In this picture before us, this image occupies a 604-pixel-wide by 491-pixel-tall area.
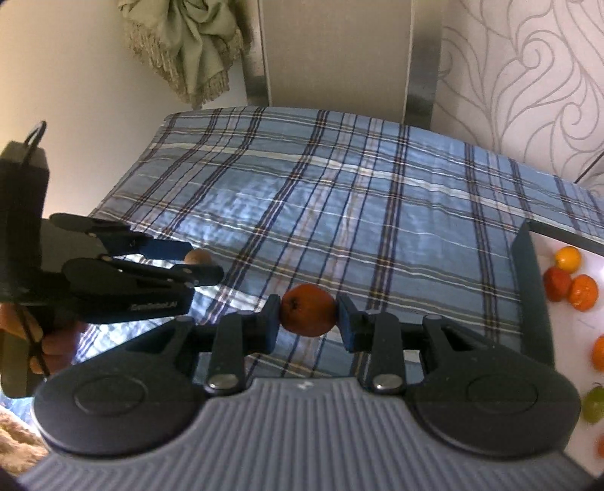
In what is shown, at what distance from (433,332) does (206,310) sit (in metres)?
0.191

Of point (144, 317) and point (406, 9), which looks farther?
point (406, 9)

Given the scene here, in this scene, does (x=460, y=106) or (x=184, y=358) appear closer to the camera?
(x=184, y=358)

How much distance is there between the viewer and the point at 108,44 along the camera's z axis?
331mm

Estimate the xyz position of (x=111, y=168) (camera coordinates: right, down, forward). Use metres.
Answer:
(-0.381, -0.124, 0.441)

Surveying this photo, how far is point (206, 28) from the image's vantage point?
393 millimetres

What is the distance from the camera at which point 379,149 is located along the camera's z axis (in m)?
0.374

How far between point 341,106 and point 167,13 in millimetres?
381

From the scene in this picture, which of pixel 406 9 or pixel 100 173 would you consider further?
pixel 100 173

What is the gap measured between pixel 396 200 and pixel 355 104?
281mm

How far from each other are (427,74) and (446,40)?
9.3 cm

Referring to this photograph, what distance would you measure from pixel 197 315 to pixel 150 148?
38.4 centimetres

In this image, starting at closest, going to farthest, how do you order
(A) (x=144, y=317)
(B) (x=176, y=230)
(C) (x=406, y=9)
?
(A) (x=144, y=317)
(B) (x=176, y=230)
(C) (x=406, y=9)

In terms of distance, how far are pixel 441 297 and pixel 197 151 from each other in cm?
39.7

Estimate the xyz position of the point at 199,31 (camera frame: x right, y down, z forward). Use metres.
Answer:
(-0.198, -0.372, 0.392)

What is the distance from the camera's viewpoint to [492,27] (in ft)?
1.022

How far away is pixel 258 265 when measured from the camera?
0.252 meters

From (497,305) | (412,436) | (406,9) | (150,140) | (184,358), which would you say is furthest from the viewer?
(150,140)

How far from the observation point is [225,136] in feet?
1.408

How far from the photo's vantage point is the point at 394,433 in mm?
40

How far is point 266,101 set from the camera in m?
0.553

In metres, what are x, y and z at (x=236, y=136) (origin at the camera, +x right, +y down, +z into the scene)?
(-0.113, -0.155, 0.424)

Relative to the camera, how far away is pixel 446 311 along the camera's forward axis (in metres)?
0.207
